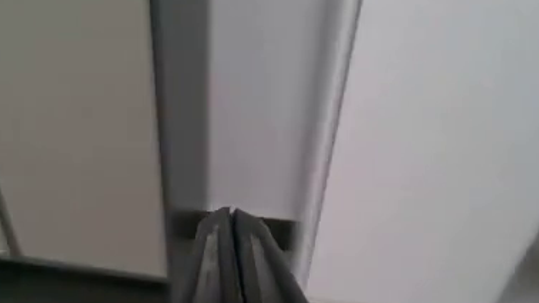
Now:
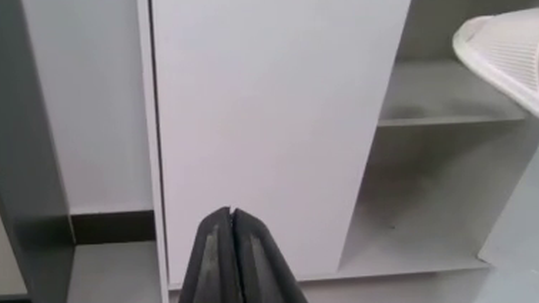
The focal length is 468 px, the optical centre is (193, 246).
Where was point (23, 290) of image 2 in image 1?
[164, 274]
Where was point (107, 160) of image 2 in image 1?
[255, 165]
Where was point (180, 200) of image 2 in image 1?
[334, 218]
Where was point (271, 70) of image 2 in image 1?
[464, 103]
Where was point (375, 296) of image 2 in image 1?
out of view
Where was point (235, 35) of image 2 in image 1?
[435, 63]
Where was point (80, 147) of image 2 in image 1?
[233, 149]
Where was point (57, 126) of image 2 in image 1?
[216, 126]
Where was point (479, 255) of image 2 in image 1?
out of view
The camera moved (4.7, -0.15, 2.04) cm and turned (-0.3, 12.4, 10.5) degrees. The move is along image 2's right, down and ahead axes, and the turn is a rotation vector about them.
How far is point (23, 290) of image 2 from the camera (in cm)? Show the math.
In image 1: (164, 274)
Lens distortion: small
Corrected for the turn = (164, 274) rotated by (0.3, -12.4, -10.5) degrees = (66, 287)
Disparity in x = 66 - 23 = 43 px
Pixels from centre = 66 - 193 = -127 px
Depth = (focal length · move right - pixels from centre · move ahead) / disparity = (468 · 4.7 - (-127) · 2.04) / 43 = (2199.6 - (-259.08)) / 43 = 2458.68 / 43 = 57.2 cm
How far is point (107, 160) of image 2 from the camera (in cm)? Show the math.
In image 1: (255, 165)
Lens distortion: small
Corrected for the turn = (255, 165) rotated by (0.3, -12.4, -10.5) degrees = (138, 162)
Disparity in x = 138 - 107 = 31 px
Pixels from centre = 138 - 193 = -55 px
Depth = (focal length · move right - pixels from centre · move ahead) / disparity = (468 · 4.7 - (-55) · 2.04) / 31 = (2199.6 - (-112.2)) / 31 = 2311.8 / 31 = 74.6 cm
